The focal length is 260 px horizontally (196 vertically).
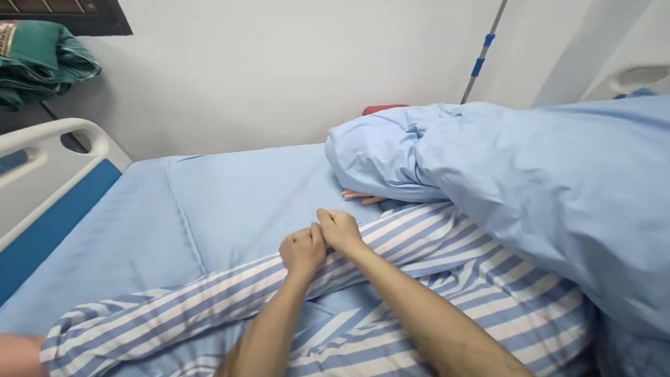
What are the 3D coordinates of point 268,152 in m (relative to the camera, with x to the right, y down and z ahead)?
(-0.250, -0.181, 0.952)

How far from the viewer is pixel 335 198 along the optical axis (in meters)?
0.74

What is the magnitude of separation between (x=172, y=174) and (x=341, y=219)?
25.62 inches

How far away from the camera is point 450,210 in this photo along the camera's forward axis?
1.817 ft

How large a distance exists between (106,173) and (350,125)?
751 mm

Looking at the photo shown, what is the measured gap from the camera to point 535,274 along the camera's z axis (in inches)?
16.67

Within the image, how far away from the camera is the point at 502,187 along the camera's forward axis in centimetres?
37.6

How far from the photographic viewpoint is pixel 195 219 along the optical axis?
25.91 inches

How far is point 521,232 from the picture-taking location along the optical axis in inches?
14.28

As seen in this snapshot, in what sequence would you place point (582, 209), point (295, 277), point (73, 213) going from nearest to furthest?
point (582, 209), point (295, 277), point (73, 213)

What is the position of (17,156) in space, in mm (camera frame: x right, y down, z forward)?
(-705, -94, 559)

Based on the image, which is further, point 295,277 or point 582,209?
point 295,277

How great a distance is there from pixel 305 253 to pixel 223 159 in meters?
0.64

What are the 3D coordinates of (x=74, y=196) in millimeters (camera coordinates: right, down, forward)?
(-644, 22, 641)

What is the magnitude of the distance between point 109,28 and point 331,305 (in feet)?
4.71

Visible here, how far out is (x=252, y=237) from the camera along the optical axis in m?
0.63

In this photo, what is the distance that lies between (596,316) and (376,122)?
56.9 cm

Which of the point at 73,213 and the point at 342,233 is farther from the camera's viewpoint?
the point at 73,213

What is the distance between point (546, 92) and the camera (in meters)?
1.13

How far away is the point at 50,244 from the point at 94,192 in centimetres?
20.9

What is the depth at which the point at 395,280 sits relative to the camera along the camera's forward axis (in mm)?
353

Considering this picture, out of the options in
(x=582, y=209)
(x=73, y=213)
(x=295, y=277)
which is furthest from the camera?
(x=73, y=213)
